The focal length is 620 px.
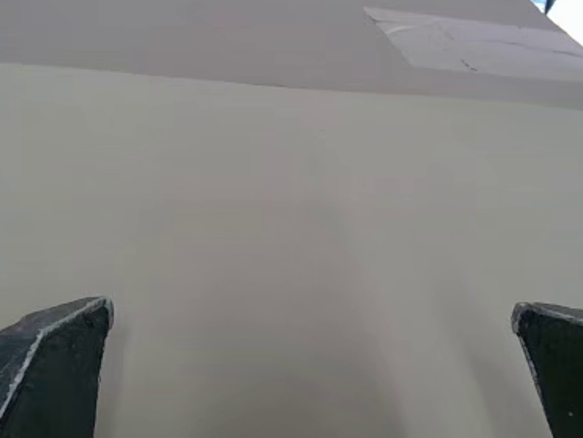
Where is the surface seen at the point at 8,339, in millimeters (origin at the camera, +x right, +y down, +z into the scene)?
(-35, 15, 76)

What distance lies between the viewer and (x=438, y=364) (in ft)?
0.40

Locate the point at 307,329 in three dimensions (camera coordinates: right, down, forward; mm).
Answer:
(3, 22, 123)

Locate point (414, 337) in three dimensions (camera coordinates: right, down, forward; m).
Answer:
(0.025, 0.025, 0.127)

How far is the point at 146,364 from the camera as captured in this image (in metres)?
0.11

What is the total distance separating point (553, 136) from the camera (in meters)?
0.22

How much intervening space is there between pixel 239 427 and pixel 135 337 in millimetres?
25

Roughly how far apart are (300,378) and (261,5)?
0.18 m

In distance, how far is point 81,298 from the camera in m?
0.11

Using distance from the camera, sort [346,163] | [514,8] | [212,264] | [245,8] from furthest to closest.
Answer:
1. [514,8]
2. [245,8]
3. [346,163]
4. [212,264]

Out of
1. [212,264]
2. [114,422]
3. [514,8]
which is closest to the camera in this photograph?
[114,422]

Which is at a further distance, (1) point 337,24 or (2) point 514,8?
(2) point 514,8

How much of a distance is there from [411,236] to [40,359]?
101 mm

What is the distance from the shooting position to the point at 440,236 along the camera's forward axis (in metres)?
0.15

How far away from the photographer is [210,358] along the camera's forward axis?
112 millimetres

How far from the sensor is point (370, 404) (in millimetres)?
112

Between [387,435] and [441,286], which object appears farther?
[441,286]

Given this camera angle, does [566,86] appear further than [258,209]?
Yes

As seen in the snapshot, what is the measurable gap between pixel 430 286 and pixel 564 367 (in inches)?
2.01

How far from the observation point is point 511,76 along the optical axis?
0.26 metres

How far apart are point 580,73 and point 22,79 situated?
0.23m

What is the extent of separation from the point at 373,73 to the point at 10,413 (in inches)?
7.35

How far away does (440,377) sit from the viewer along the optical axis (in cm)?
12.0
